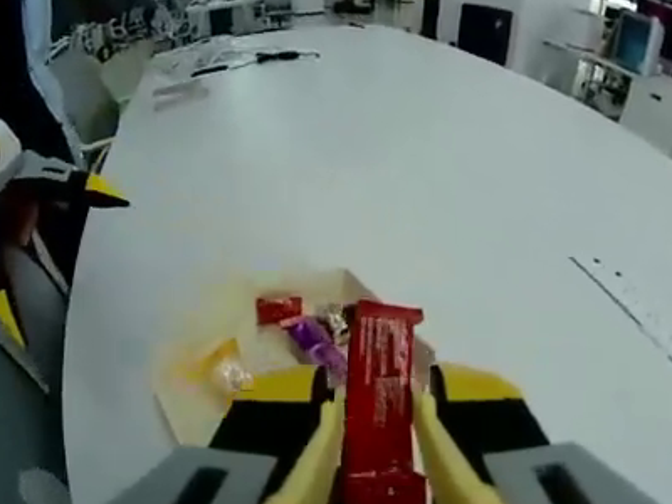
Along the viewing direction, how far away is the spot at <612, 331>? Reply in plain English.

Around 27.7 cm.

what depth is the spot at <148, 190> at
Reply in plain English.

The camera is 47.9 cm from the spot at <148, 190>.

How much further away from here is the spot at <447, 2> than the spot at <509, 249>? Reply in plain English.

212.4 cm more distance.

